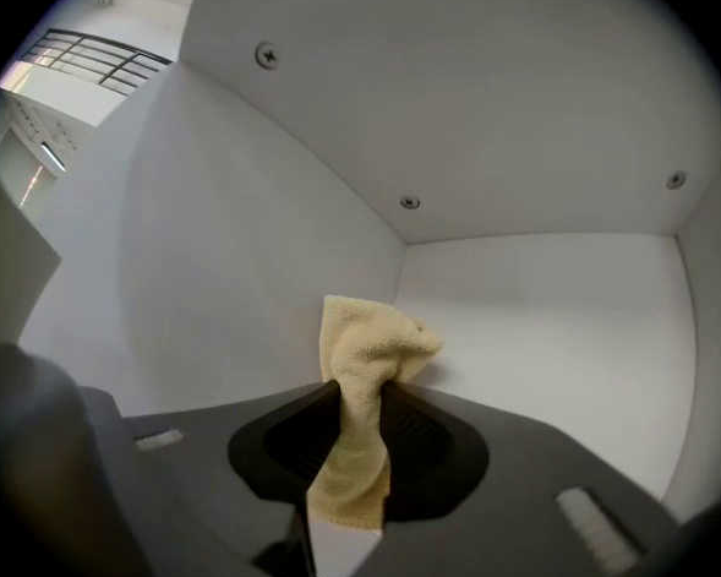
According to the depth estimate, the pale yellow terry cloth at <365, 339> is 9.7 centimetres from the camera.
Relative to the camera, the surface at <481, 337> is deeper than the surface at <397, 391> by 3.1 centimetres.
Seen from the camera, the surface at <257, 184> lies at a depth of 8.7 centimetres.
